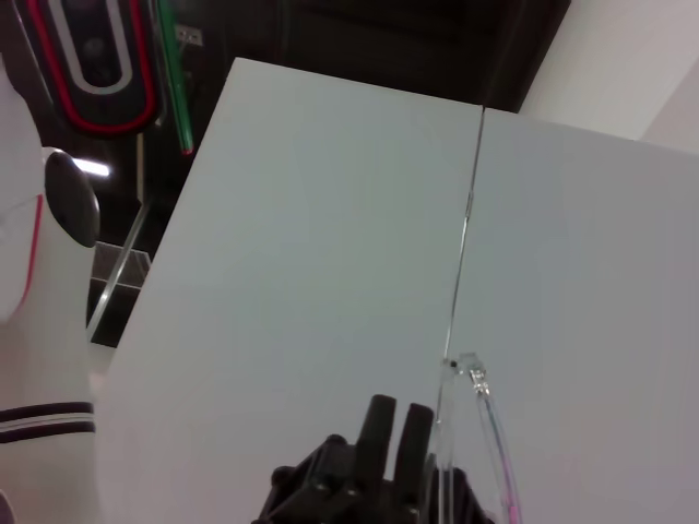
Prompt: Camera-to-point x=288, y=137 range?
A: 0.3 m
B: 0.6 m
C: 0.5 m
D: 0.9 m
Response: D

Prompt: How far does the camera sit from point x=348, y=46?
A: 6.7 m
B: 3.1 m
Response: B

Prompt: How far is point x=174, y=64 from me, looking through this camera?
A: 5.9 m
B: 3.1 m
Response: B

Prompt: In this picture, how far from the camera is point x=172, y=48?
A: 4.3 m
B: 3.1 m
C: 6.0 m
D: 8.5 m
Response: B

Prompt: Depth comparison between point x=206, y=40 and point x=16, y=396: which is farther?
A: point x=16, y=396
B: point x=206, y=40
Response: B

